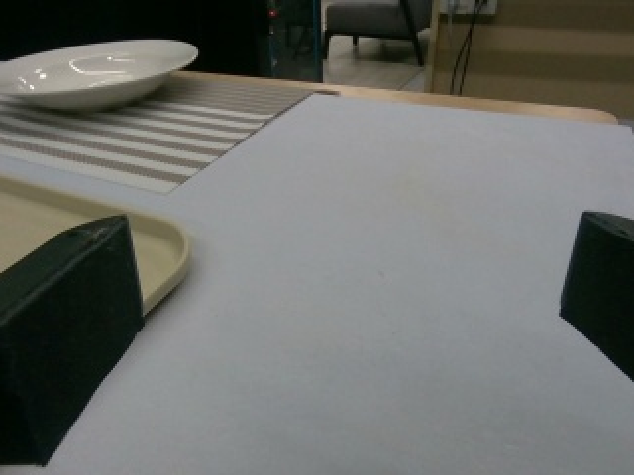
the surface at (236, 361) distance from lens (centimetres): 17
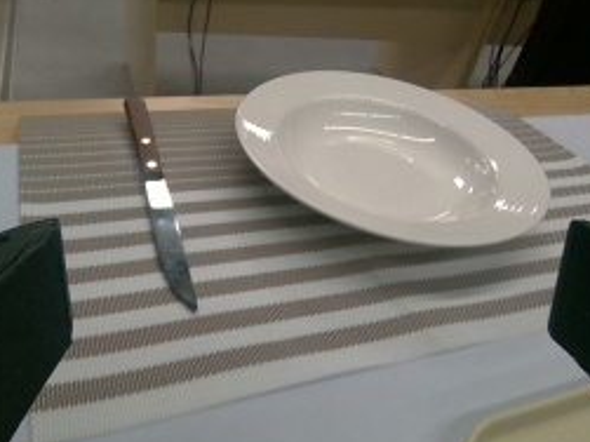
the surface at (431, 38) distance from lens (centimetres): 185
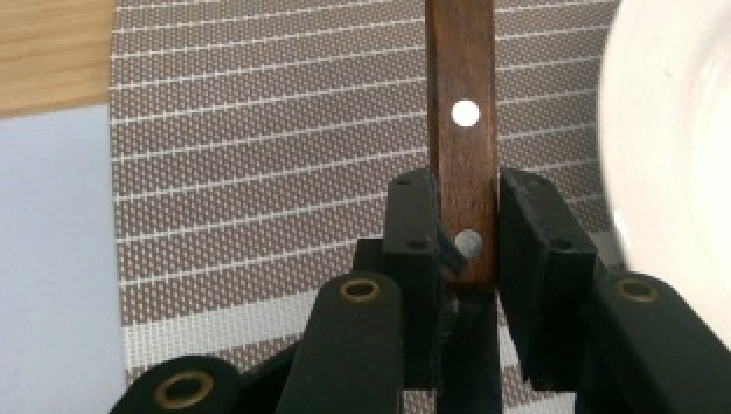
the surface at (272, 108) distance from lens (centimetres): 17
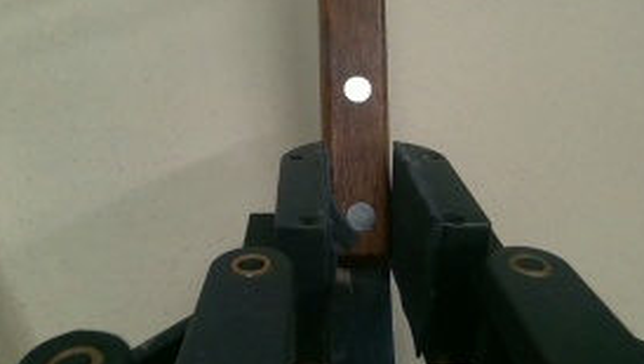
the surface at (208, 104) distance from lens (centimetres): 13
